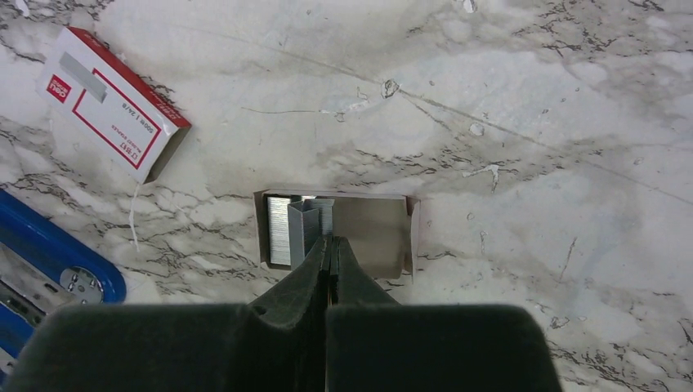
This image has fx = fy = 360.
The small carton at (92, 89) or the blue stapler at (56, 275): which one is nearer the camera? The small carton.
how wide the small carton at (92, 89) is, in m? 0.041 metres.
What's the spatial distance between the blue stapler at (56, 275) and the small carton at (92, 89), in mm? 112 millimetres.
